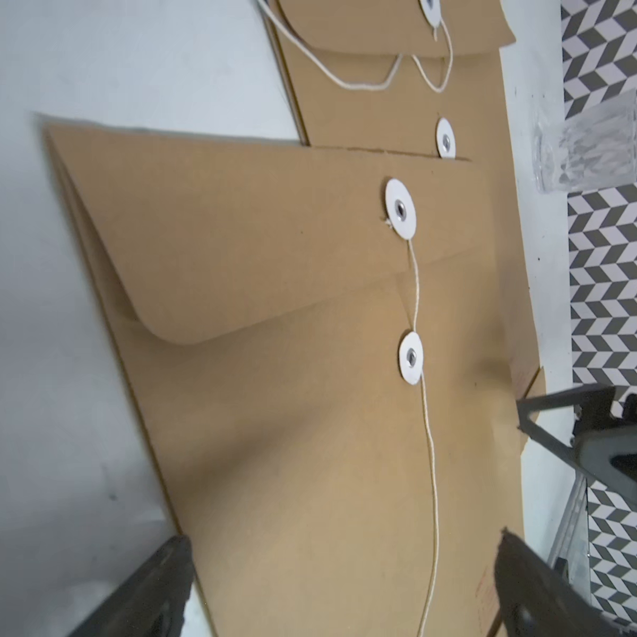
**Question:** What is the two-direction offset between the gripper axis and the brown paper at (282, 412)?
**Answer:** left by 0.6 inches, up by 0.5 inches

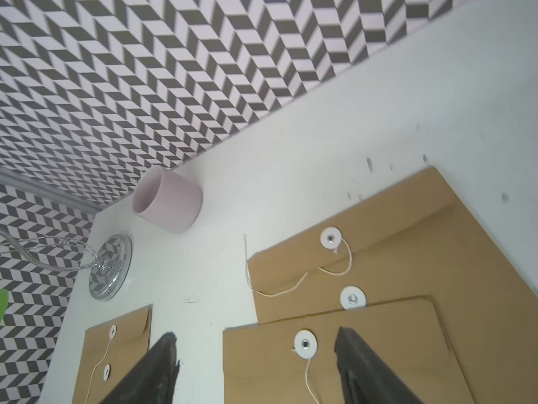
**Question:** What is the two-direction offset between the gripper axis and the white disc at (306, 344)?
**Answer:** right by 2.5 inches, down by 5.2 inches

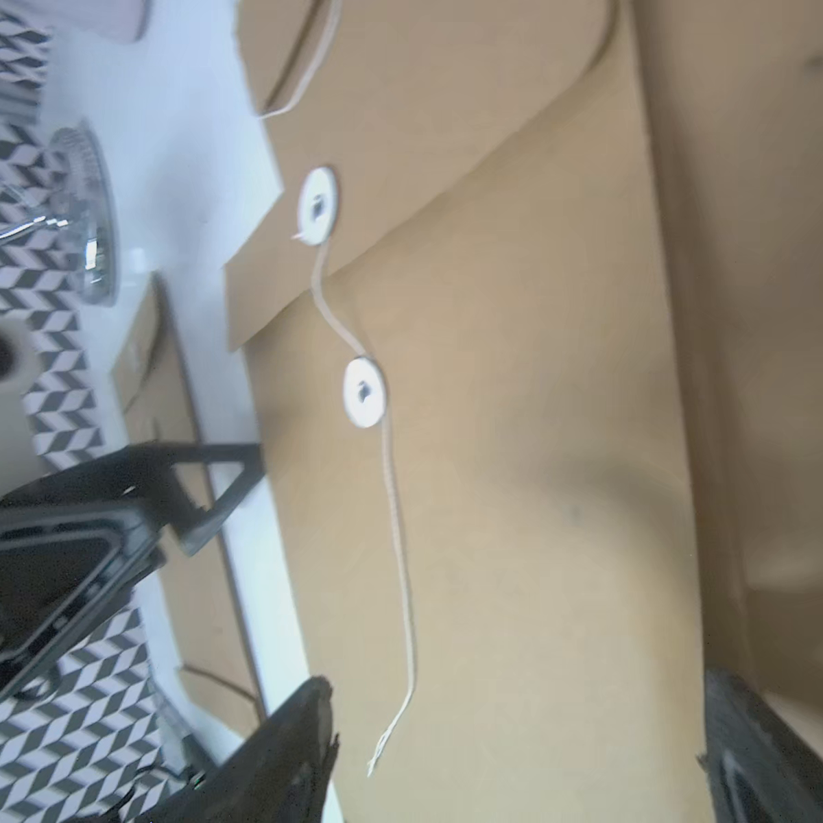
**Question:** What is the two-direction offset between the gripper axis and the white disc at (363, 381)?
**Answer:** left by 2.0 inches, up by 0.9 inches

